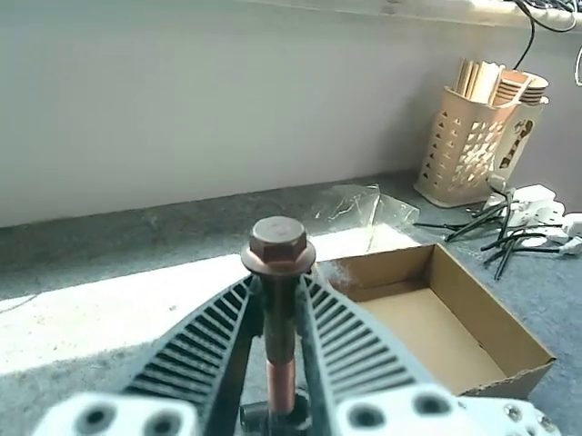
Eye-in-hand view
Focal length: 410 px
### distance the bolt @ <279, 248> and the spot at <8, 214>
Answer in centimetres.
My estimate is 44.1 cm.

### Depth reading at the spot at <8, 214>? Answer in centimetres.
The depth is 43.7 cm.

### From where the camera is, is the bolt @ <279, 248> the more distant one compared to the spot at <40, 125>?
no

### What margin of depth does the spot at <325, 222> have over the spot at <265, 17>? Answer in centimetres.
Around 7.3 cm, I think.

